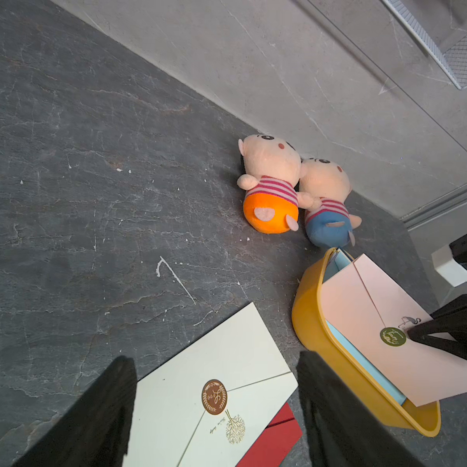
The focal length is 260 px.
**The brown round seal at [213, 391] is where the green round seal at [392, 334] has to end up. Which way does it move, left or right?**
left

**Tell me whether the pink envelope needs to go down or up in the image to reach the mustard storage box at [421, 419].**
down

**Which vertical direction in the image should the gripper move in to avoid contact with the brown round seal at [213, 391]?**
up

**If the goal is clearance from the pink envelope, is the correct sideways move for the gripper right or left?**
left

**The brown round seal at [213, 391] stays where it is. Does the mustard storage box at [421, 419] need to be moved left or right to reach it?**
left

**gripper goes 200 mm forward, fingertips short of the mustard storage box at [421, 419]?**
no

